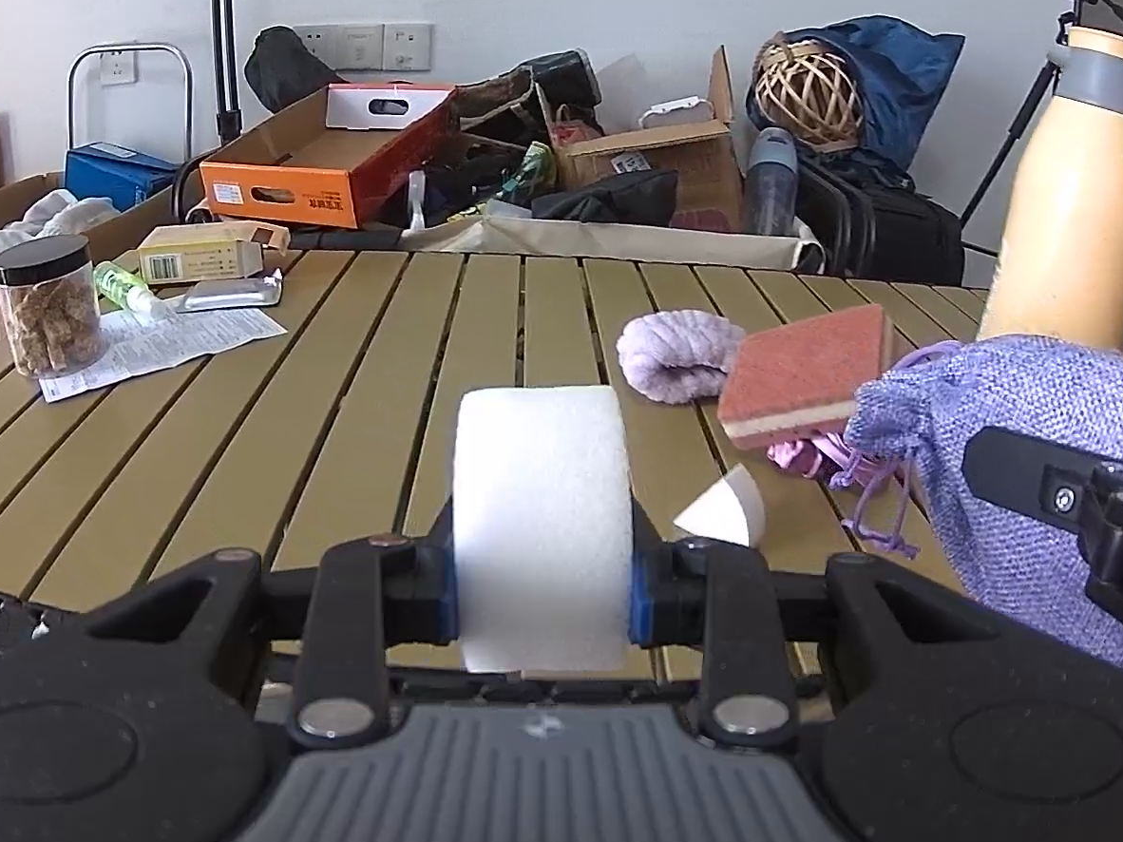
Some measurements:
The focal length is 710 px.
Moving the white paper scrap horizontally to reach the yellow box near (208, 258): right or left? left
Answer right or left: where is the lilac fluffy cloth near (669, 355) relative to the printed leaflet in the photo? right
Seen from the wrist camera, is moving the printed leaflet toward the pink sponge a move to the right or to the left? right
